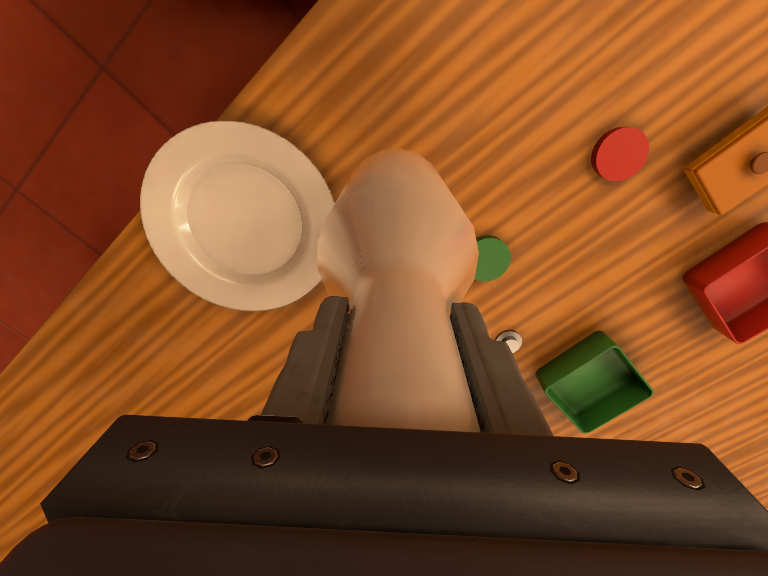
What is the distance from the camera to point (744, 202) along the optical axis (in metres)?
0.468

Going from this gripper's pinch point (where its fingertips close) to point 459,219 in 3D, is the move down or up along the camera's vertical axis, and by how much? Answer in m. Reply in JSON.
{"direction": "up", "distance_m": 0.048}

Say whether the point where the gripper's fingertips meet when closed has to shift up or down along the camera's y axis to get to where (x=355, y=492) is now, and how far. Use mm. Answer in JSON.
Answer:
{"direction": "down", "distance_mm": 18}

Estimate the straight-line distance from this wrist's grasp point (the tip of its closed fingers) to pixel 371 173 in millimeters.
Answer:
111

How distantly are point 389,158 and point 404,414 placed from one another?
23.3cm

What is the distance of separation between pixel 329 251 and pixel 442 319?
0.091 metres

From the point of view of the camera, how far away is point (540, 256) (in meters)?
0.494

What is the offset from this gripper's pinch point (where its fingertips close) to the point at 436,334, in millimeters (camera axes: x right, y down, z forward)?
(9, 0, -45)

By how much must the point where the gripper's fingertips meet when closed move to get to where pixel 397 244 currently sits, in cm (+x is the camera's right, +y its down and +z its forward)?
(0.0, -3.3, 1.2)

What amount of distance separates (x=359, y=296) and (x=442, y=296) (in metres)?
0.033

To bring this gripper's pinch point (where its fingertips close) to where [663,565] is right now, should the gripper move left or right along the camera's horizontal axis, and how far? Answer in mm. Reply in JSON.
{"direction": "right", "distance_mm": 31}

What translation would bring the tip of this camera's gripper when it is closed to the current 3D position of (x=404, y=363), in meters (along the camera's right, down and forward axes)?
(-0.001, 0.005, -0.063)

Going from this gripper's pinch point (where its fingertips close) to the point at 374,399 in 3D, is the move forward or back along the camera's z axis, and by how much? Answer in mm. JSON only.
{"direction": "back", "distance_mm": 73}

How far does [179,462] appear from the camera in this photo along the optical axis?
0.065m

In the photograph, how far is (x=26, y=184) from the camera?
1.212 meters

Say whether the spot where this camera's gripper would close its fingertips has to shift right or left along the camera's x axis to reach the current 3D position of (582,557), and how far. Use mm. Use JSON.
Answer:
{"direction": "right", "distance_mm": 21}

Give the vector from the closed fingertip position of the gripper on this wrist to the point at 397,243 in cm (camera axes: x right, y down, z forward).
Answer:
(0.0, -3.3, 1.2)

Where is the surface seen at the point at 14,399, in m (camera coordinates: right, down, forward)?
(-0.536, 0.162, 0.579)

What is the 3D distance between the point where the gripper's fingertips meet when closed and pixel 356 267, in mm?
33

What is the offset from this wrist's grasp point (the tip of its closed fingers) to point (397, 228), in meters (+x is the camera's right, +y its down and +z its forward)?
(0.000, -0.040, 0.018)
